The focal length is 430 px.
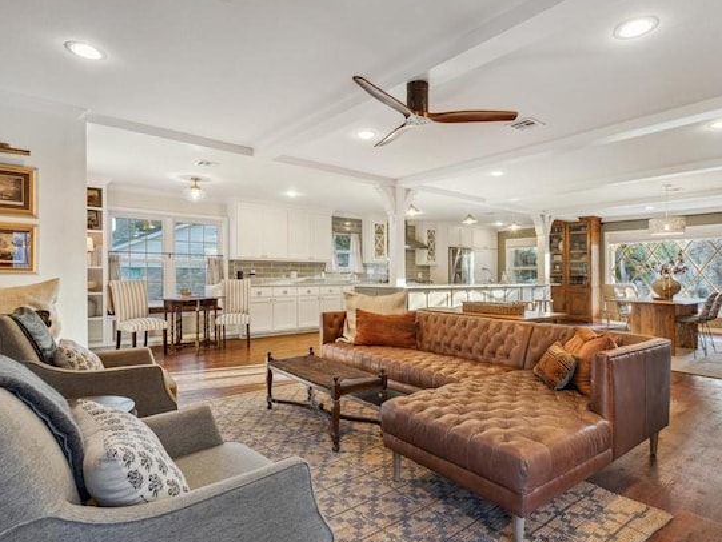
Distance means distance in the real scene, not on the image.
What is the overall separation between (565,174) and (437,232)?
484cm

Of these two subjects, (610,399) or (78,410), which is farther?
(610,399)

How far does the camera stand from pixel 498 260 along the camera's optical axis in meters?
11.6

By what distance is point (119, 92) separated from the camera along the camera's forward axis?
3194 millimetres

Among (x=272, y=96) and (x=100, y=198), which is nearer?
(x=272, y=96)

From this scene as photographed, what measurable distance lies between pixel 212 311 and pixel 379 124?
15.2 feet

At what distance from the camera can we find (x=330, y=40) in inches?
96.4

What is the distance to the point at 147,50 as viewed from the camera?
2.60 m

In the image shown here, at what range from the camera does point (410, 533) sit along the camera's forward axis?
71.1 inches

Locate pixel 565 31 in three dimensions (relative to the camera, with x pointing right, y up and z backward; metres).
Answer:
(1.10, 1.29, -2.27)

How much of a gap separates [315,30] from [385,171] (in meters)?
3.20

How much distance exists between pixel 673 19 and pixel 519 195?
5.00 meters

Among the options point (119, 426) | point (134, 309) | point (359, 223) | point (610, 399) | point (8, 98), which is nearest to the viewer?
point (119, 426)

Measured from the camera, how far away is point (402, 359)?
133 inches

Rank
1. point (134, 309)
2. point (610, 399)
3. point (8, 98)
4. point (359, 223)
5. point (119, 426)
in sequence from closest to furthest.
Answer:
point (119, 426) → point (610, 399) → point (8, 98) → point (134, 309) → point (359, 223)

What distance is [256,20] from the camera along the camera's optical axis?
7.49ft

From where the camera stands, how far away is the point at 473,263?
35.5 feet

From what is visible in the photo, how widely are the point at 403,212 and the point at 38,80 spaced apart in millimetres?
4122

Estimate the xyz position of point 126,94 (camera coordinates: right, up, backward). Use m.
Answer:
(-1.69, 1.28, -3.22)

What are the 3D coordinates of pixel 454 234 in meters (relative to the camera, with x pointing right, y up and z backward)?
(2.27, 0.89, -10.31)

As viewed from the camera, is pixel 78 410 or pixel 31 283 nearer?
pixel 78 410

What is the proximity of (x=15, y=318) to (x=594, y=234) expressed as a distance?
32.4ft

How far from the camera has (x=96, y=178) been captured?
19.2 feet
